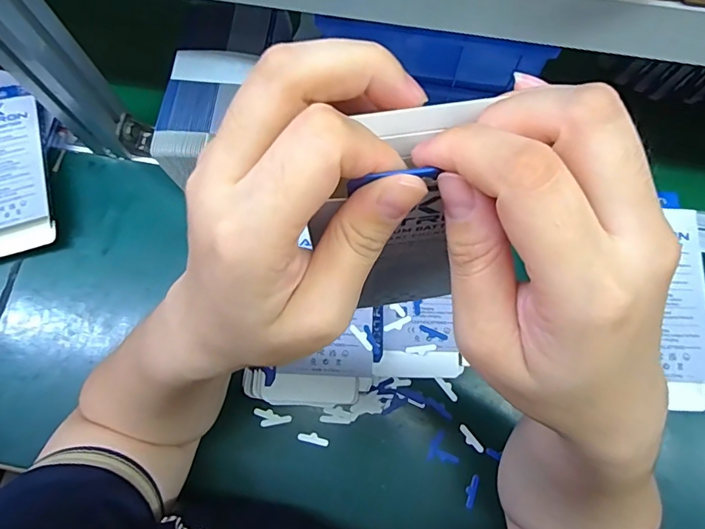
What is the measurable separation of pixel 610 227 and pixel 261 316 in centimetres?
10.5

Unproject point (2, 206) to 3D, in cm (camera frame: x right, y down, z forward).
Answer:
(-32.6, -5.4, 43.1)

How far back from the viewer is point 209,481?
1.229 ft

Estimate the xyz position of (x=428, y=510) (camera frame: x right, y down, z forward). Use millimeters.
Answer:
(63, 202, 382)

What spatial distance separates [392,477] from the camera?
0.389 m

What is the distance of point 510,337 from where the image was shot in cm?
14.7

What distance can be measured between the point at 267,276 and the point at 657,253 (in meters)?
0.110

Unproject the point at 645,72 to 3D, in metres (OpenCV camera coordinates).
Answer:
(0.294, -0.193, 0.464)

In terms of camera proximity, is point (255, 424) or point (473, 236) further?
point (255, 424)

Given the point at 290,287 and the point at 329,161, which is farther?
the point at 290,287

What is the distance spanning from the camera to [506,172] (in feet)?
0.391

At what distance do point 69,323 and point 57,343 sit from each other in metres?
0.020

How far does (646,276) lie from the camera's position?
12.6cm

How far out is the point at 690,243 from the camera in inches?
14.42

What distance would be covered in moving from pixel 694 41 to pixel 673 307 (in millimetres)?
188

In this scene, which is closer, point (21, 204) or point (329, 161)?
point (329, 161)

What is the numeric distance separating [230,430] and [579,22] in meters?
0.393

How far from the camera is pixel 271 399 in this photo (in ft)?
1.241

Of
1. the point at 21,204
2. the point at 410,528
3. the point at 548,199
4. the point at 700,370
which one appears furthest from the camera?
the point at 21,204

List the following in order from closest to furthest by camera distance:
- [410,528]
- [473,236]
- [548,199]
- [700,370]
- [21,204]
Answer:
[548,199]
[473,236]
[700,370]
[410,528]
[21,204]

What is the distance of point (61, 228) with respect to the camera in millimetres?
448

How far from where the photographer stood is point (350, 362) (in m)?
0.386

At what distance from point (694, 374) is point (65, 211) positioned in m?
0.560
